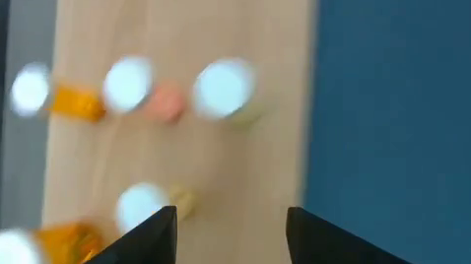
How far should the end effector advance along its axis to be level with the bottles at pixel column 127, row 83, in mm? about 76 millimeters
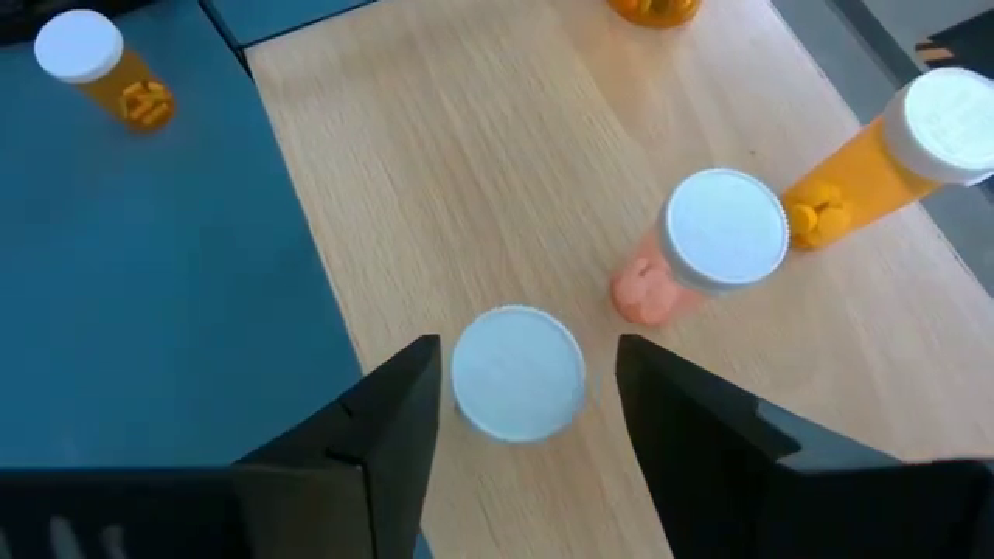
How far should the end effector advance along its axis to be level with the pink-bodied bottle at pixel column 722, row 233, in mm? about 6 millimeters
